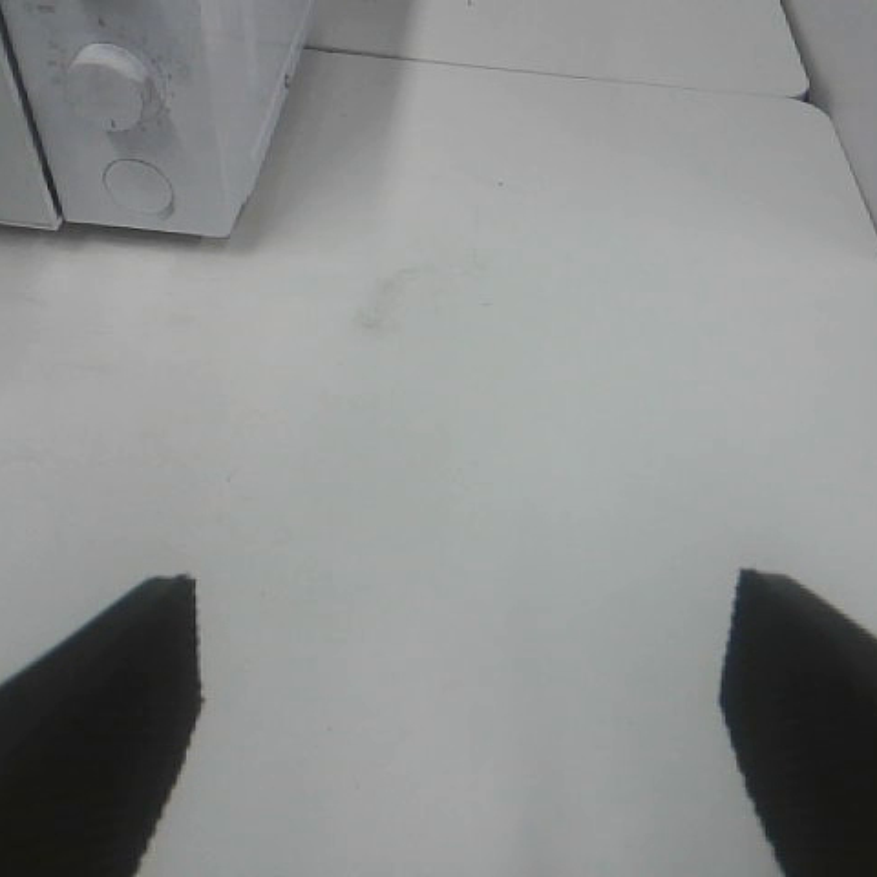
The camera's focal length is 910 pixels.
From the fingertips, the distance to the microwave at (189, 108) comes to 0.39 m.
